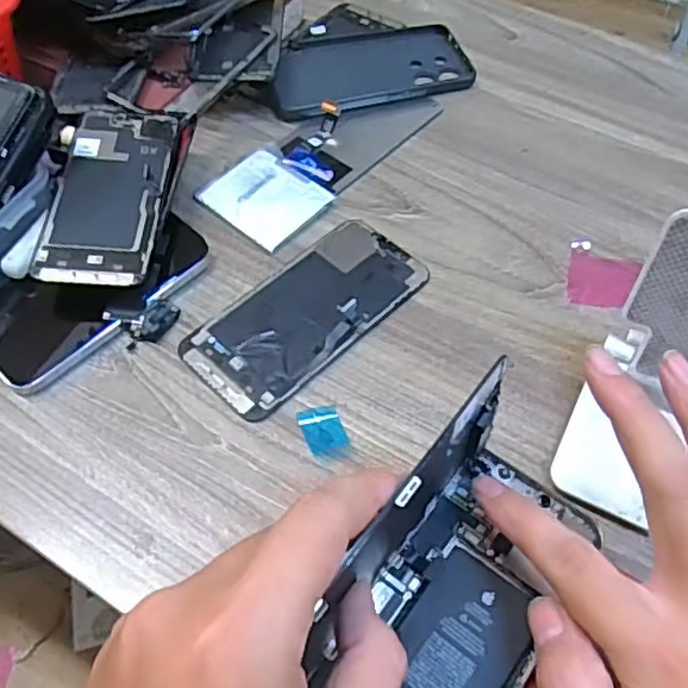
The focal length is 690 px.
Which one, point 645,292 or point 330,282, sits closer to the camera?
point 645,292

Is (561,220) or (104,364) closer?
(104,364)

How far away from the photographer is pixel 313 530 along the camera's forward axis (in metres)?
0.199

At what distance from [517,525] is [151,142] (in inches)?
13.35

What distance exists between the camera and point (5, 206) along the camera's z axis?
1.345 ft

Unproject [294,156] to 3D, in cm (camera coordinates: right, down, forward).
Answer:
(-3.6, -13.7, 50.0)

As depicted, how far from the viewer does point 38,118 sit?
41.5 cm

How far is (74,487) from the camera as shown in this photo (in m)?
0.365

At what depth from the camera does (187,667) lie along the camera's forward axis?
0.563 feet

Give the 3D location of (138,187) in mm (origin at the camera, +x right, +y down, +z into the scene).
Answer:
(-130, -99, 434)

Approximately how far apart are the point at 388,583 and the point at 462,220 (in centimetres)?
26.9

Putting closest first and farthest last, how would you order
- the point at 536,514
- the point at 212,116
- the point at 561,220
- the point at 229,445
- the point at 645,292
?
the point at 536,514 < the point at 645,292 < the point at 229,445 < the point at 561,220 < the point at 212,116

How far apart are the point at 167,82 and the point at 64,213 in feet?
0.476

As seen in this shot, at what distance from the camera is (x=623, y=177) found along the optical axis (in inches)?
19.82

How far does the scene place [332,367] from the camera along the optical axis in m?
0.407

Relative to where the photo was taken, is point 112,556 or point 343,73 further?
point 343,73

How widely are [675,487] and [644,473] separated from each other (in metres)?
0.011

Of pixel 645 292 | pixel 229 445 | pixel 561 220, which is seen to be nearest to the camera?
pixel 645 292

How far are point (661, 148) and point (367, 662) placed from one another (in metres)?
0.460

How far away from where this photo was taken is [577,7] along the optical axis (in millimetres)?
1935

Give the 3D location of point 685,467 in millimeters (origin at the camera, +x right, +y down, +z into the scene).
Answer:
(118, 43, 238)

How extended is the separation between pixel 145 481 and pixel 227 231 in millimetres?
181

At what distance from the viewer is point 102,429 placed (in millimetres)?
384
